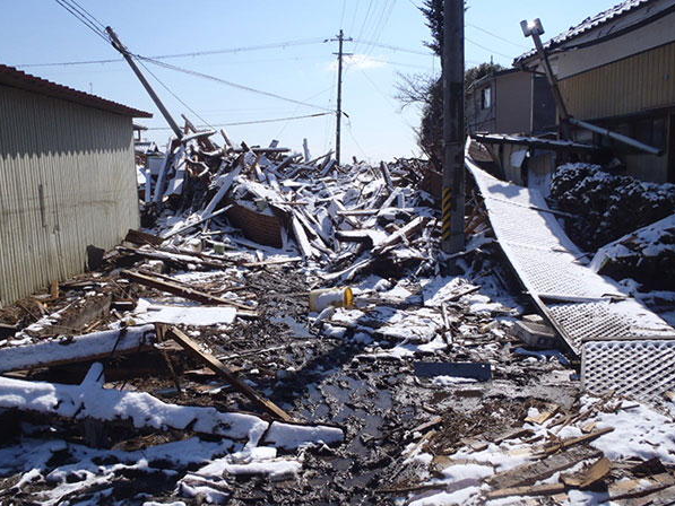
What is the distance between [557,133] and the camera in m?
14.9

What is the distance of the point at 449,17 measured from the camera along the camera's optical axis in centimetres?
1040

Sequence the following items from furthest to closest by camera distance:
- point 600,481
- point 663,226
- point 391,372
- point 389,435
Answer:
point 663,226, point 391,372, point 389,435, point 600,481

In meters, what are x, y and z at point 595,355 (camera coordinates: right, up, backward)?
(2.85, -1.13, -5.73)

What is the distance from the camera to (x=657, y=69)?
10938mm

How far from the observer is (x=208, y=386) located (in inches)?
229

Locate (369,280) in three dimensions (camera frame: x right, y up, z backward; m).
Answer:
(0.67, -0.58, -10.94)

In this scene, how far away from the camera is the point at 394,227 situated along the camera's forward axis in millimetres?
12608

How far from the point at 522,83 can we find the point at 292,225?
16.5 meters

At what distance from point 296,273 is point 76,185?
5.32 meters

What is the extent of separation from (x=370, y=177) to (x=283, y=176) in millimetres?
3446

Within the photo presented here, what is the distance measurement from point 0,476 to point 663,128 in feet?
41.7

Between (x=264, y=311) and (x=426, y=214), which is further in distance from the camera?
(x=426, y=214)

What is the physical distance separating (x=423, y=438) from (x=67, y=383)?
356cm

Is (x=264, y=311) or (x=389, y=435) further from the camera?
(x=264, y=311)

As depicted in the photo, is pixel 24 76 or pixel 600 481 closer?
pixel 600 481

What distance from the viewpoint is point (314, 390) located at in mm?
6047

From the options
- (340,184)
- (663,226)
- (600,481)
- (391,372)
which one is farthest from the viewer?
(340,184)

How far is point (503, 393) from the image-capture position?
581 cm

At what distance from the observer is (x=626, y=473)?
3.53m

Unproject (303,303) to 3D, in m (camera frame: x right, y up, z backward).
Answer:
(-0.66, -0.98, -10.06)

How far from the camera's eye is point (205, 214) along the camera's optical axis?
16176 mm

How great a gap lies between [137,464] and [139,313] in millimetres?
4661
